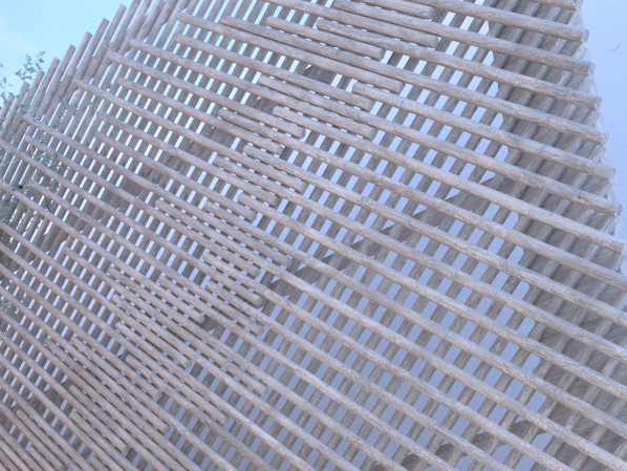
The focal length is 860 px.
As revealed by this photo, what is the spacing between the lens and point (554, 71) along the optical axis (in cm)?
290

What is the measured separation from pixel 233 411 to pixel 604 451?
49.2 inches

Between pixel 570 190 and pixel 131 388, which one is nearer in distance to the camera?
pixel 570 190

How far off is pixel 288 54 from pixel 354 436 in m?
1.51

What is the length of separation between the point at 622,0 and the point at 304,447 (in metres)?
2.36

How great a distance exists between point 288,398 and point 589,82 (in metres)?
1.22

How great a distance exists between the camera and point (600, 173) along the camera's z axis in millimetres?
2538

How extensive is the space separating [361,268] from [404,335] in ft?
5.59

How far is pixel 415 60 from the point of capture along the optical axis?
321cm

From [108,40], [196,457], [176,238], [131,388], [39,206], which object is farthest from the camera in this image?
[108,40]

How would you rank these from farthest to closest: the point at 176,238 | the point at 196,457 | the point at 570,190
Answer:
the point at 176,238 → the point at 196,457 → the point at 570,190

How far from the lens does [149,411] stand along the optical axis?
124 inches

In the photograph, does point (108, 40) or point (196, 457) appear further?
point (108, 40)

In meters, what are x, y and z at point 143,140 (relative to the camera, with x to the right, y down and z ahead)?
(-0.69, -0.36, 3.84)

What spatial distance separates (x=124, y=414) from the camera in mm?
3240

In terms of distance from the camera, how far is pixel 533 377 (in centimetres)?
235

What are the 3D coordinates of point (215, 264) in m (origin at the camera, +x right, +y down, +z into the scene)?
(-0.35, 0.10, 3.26)

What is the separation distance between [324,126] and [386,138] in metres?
0.23

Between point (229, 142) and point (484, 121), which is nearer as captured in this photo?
point (484, 121)

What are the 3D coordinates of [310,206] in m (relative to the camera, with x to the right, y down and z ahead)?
(-0.01, -0.08, 3.11)

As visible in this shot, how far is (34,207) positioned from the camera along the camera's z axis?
13.5 feet

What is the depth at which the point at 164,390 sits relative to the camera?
10.3 feet

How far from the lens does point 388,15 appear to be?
10.7 ft
